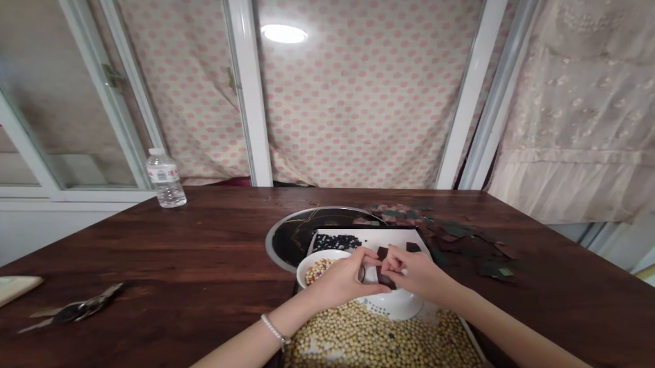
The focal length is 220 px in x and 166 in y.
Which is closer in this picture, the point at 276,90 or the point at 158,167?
the point at 158,167

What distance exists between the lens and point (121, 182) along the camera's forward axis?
0.992 m

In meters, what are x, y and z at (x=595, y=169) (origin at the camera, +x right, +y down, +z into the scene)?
(1.048, -0.070, 0.741)

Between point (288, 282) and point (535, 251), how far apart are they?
53.5 centimetres

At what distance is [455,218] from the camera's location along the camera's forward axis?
0.608m

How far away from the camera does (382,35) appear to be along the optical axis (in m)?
0.647

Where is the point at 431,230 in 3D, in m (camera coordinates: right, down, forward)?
(0.265, 0.157, 0.539)

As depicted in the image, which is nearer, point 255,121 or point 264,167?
point 255,121

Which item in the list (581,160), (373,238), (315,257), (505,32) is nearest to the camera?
(315,257)

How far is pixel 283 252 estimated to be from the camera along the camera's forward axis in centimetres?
48.9

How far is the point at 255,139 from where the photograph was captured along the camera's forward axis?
785 millimetres

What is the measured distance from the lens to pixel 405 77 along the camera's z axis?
2.308 ft

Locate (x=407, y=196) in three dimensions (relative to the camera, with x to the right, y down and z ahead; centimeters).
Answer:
(29.7, 6.2, 78.7)

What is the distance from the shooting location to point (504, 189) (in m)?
0.793

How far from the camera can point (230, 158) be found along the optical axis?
2.872ft

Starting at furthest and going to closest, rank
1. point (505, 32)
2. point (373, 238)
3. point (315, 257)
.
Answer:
point (505, 32) → point (373, 238) → point (315, 257)

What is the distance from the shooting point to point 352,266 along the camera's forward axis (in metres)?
0.329

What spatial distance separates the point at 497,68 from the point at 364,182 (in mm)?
727

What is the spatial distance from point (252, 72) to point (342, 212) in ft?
2.050

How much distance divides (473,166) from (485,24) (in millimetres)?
610

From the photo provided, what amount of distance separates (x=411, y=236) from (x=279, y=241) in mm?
304

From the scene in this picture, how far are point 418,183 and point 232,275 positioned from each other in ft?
2.644
